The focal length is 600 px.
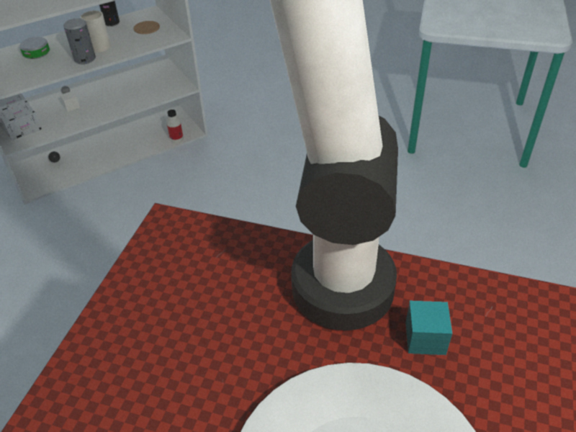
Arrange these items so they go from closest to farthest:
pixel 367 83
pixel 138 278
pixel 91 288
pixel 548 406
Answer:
pixel 367 83
pixel 548 406
pixel 138 278
pixel 91 288

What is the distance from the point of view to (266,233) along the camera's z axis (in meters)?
0.685

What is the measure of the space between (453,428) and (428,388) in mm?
39

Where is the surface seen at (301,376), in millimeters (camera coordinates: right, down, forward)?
(12, 143, 533)

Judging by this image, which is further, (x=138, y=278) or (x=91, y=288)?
(x=91, y=288)

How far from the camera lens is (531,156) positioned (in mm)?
2081

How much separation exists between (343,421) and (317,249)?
0.154 m

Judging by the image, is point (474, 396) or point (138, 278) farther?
point (138, 278)

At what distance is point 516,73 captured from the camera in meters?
2.467

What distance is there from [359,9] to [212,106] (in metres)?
2.006

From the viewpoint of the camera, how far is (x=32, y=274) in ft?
5.762

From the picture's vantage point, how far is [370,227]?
491 millimetres

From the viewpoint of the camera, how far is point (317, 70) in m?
0.411

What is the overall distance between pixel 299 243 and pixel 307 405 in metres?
0.203

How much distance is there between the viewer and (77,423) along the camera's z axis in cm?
52.6

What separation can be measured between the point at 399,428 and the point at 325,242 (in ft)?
0.562

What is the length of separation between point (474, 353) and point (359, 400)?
0.124 meters

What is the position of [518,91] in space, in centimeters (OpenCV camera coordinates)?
(91.4, -49.2, 236.9)

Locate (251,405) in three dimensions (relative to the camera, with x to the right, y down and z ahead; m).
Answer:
(-0.032, 0.169, 0.534)

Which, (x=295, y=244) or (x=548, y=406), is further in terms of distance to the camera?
(x=295, y=244)

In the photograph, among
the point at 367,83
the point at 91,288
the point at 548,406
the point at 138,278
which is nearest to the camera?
the point at 367,83

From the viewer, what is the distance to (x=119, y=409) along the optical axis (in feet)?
1.753

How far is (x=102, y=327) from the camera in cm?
59.8
